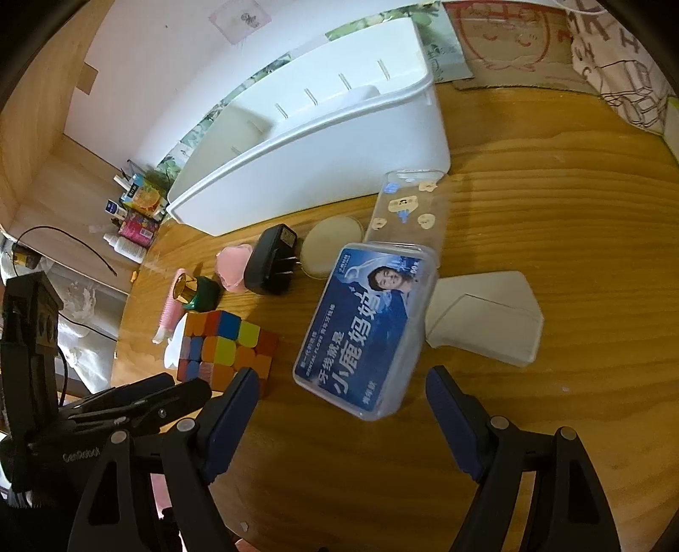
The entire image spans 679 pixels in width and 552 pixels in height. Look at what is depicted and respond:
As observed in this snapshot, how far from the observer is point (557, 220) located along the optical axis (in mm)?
122

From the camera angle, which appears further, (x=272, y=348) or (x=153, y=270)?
(x=153, y=270)

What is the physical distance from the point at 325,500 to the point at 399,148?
0.234 metres

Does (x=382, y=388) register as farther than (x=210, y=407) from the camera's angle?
Yes

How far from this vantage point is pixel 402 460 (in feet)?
0.417

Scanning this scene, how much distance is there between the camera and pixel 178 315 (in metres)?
0.284

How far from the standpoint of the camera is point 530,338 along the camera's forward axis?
0.097 m

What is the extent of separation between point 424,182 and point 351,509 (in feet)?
0.701

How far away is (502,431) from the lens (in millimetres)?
65

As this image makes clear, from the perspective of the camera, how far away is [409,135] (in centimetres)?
13.0

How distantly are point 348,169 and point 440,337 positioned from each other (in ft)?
0.421

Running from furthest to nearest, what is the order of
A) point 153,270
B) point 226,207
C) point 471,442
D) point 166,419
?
1. point 153,270
2. point 226,207
3. point 166,419
4. point 471,442

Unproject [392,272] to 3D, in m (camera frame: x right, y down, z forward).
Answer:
(0.025, -0.014, 0.132)

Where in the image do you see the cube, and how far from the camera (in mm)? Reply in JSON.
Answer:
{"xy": [225, 346], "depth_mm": 159}

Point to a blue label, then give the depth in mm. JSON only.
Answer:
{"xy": [367, 327], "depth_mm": 129}

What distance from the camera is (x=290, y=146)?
148 millimetres

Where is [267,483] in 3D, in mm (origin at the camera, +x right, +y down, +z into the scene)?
(-59, 143, 162)

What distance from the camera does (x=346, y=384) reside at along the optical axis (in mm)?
124

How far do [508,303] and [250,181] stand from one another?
201 millimetres

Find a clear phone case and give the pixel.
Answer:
[410,208]
